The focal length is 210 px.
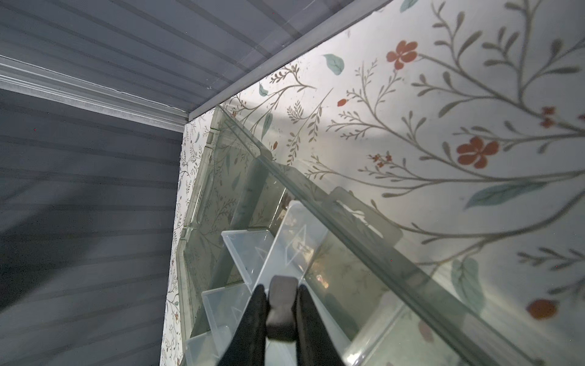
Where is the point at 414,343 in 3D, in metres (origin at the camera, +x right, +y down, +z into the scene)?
(0.077, 0.089, 0.118)

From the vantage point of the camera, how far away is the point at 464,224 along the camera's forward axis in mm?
108

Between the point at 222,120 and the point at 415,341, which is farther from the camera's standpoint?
the point at 222,120

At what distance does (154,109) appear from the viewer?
519 millimetres

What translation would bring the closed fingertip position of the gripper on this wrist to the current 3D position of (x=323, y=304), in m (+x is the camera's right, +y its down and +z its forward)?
(0.034, 0.044, 0.070)

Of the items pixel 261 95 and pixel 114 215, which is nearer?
pixel 261 95

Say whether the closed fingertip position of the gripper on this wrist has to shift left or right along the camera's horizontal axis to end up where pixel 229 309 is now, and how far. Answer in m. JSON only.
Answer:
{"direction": "left", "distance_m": 0.052}

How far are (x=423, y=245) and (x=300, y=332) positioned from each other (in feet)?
0.306

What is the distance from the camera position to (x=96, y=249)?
0.469 meters

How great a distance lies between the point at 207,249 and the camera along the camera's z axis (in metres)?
0.341

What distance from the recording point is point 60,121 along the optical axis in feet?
1.412

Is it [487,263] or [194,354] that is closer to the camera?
[487,263]

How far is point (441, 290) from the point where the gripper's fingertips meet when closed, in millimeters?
89

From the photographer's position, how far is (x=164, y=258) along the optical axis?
1.845ft

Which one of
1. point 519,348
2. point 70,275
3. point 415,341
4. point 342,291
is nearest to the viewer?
point 519,348

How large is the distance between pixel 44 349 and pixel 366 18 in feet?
2.493

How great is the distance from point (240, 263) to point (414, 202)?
130 mm

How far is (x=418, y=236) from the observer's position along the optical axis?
0.123m

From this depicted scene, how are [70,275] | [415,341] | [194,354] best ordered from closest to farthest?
[415,341]
[194,354]
[70,275]

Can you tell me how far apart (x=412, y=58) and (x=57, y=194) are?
25.08 inches

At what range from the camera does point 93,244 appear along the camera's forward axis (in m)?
0.466

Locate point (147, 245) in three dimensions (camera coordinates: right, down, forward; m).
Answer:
(-0.351, 0.165, 0.535)

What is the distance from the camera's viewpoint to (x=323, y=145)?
0.183 metres

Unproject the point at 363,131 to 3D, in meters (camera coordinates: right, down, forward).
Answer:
(0.062, -0.033, 0.156)

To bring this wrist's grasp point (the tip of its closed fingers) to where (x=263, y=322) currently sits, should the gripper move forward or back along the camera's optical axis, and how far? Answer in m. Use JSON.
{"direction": "back", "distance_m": 0.024}

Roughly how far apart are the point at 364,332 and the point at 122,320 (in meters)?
0.623

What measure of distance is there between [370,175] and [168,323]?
539 millimetres
